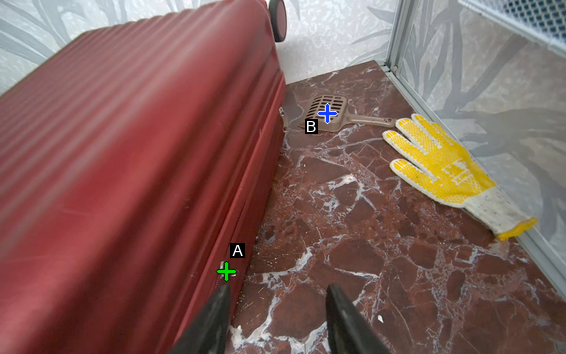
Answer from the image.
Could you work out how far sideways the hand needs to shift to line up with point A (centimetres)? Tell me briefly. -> Estimate: 5.1 cm left.
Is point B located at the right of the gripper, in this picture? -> yes
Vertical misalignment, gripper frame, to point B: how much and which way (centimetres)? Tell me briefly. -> Jog 1.3 cm up.
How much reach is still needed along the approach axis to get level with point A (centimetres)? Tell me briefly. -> 7.5 cm more.
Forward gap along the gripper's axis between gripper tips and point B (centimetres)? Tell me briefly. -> Something like 38.3 cm.
